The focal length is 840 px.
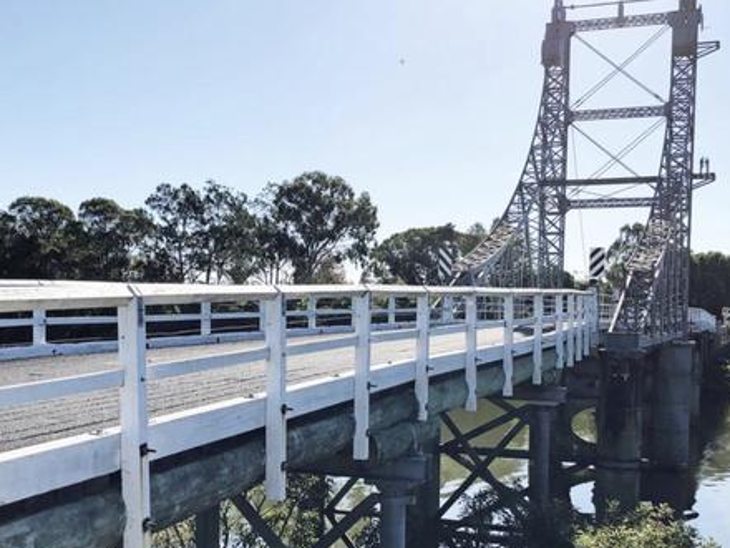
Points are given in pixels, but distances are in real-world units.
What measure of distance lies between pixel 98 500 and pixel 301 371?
4.68 metres

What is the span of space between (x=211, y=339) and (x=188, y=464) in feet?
28.2

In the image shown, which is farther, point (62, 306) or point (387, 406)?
point (387, 406)

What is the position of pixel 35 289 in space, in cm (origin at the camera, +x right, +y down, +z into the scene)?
(-142, 7, 372)

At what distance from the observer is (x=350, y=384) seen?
6640 millimetres

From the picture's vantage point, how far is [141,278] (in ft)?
156

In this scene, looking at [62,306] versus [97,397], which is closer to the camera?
[62,306]

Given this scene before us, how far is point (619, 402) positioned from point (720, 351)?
35.2m

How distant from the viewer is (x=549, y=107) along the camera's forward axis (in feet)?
102

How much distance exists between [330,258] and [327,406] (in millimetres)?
47049

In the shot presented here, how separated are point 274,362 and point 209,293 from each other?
2.94 feet

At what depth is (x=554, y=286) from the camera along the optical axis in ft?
105

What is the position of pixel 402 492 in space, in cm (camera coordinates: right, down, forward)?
(37, 217, 842)

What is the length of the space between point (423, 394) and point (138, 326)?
4.75 metres

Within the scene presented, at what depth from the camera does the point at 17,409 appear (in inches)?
228

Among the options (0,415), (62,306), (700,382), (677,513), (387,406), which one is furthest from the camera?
(700,382)

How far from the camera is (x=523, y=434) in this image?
114 ft

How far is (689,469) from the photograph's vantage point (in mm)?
26183

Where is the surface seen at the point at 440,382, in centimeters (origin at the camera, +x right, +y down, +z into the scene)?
(83, 120, 929)

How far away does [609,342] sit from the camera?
67.2 feet

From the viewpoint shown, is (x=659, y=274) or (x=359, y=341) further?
(x=659, y=274)

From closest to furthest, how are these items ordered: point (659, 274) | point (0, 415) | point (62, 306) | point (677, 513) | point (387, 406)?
1. point (62, 306)
2. point (0, 415)
3. point (387, 406)
4. point (677, 513)
5. point (659, 274)

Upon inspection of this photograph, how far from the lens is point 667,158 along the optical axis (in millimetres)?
31811
